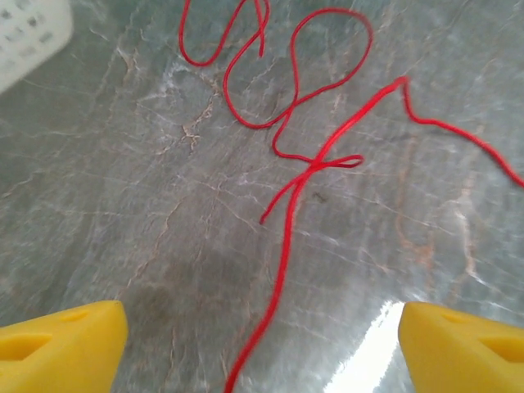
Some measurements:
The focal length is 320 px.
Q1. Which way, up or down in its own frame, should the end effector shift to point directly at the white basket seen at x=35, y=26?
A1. up

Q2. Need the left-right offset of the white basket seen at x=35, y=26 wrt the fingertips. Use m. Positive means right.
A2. -0.096

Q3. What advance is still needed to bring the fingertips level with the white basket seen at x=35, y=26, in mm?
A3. 81

